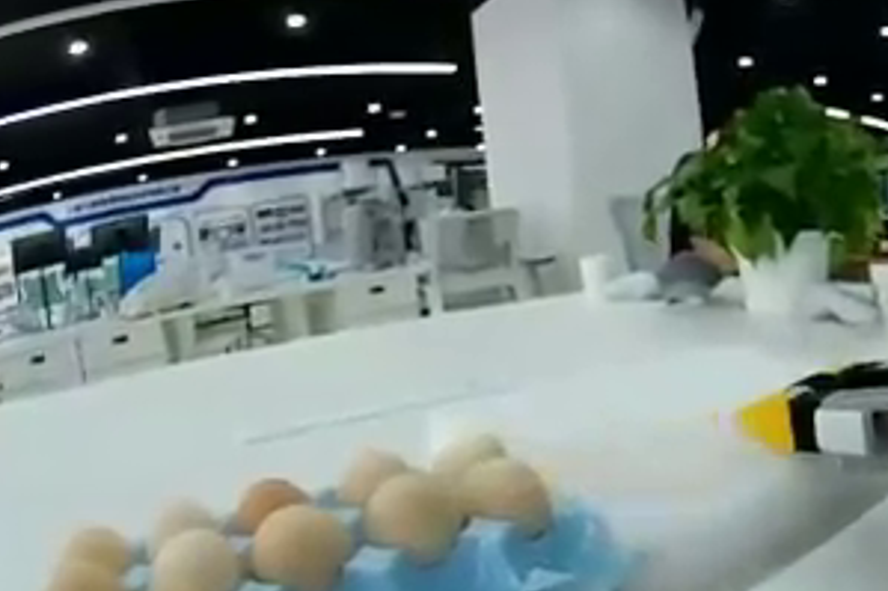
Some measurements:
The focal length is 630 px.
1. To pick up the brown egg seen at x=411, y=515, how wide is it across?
My estimate is 37 mm.
